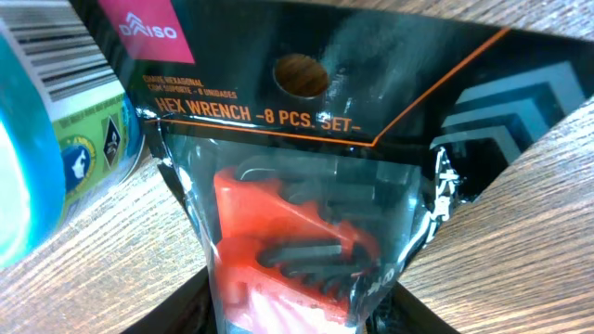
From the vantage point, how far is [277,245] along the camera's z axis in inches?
2.58

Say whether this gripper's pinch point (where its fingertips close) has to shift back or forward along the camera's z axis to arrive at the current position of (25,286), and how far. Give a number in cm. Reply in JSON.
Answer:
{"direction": "forward", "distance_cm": 2.9}

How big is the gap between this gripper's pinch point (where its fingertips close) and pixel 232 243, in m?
0.036

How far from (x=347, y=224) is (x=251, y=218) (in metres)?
0.021

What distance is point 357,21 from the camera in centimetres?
5.9

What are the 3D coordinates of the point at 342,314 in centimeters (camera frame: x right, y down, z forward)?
(1.0, 3.2, 6.4)

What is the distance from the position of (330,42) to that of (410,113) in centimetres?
2.2

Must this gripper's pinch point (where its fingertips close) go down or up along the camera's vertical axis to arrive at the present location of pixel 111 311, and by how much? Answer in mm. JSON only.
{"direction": "down", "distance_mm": 26}

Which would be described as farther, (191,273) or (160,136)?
(191,273)

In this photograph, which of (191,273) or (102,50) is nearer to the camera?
(102,50)

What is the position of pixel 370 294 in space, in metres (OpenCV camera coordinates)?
(0.017, 0.029, 0.067)

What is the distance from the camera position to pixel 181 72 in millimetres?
64

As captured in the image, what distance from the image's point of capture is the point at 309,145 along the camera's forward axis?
6.7 centimetres

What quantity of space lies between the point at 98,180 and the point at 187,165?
1.8 centimetres

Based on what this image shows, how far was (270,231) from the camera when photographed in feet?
0.217

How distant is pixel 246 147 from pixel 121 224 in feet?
0.200

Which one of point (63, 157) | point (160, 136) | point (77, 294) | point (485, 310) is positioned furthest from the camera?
point (77, 294)

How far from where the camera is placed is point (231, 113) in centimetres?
6.7

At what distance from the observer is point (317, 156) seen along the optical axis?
6.8 centimetres

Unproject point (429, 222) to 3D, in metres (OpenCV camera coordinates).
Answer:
(0.031, 0.013, 0.069)

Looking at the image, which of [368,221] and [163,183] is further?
[163,183]

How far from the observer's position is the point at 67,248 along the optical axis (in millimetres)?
109

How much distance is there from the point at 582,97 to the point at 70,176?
0.321 feet

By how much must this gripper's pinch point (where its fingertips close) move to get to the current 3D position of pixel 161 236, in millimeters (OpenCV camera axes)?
(-44, -12, 5)

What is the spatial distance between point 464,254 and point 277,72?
74mm

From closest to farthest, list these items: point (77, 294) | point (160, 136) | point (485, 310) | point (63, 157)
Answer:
1. point (63, 157)
2. point (160, 136)
3. point (485, 310)
4. point (77, 294)

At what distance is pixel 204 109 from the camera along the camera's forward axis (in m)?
0.067
